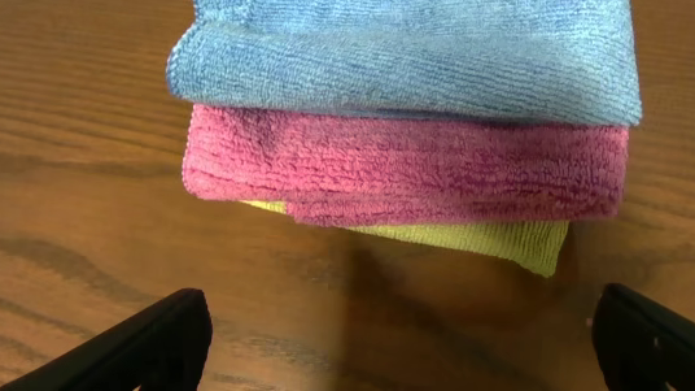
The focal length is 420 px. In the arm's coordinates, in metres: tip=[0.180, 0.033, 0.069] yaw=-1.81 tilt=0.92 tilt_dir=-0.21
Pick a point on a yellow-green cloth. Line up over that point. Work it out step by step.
Yellow-green cloth: pixel (495, 242)
Spot straight below the gripper: (400, 334)
Offset right in the image ≈ 0.039 m
Offset up in the image ≈ 0.032 m
Image right, in the arm's axes = (cos(yaw), sin(yaw)) = (cos(-1.81), sin(-1.81)) = (-0.237, -0.972)
Image up, in the arm's axes = (-sin(yaw), cos(yaw)) = (0.972, -0.237)
Move = offset right × image right + offset up × image up = 0.039 × (-0.237, -0.972) + 0.032 × (0.972, -0.237) = (0.022, -0.045) m
New position = tip + move = (0.180, 0.033) + (0.022, -0.045) = (0.202, -0.012) m
Distance to move = √(0.022² + (-0.045)²) = 0.050 m
Lined up already (within 0.02 m)? 0.050 ≥ 0.02, so no
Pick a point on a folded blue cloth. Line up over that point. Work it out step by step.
Folded blue cloth: pixel (403, 13)
Spot straight below the gripper: (400, 334)
Offset right in the image ≈ 0.004 m
Offset up in the image ≈ 0.097 m
Image right, in the arm's axes = (cos(yaw), sin(yaw)) = (cos(-1.81), sin(-1.81)) = (-0.237, -0.972)
Image up, in the arm's axes = (-sin(yaw), cos(yaw)) = (0.972, -0.237)
Move = offset right × image right + offset up × image up = 0.004 × (-0.237, -0.972) + 0.097 × (0.972, -0.237) = (0.093, -0.027) m
New position = tip + move = (0.180, 0.033) + (0.093, -0.027) = (0.273, 0.006) m
Distance to move = √(0.093² + (-0.027)²) = 0.097 m
Lined up already (within 0.02 m)? 0.097 ≥ 0.02, so no
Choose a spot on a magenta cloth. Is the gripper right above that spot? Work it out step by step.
Magenta cloth: pixel (403, 170)
Spot straight below the gripper: (400, 334)
Offset right in the image ≈ 0.003 m
Offset up in the image ≈ 0.048 m
Image right, in the arm's axes = (cos(yaw), sin(yaw)) = (cos(-1.81), sin(-1.81)) = (-0.237, -0.972)
Image up, in the arm's axes = (-sin(yaw), cos(yaw)) = (0.972, -0.237)
Move = offset right × image right + offset up × image up = 0.003 × (-0.237, -0.972) + 0.048 × (0.972, -0.237) = (0.046, -0.014) m
New position = tip + move = (0.180, 0.033) + (0.046, -0.014) = (0.226, 0.019) m
Distance to move = √(0.046² + (-0.014)²) = 0.048 m
Lined up (within 0.02 m)? 0.048 ≥ 0.02, so no
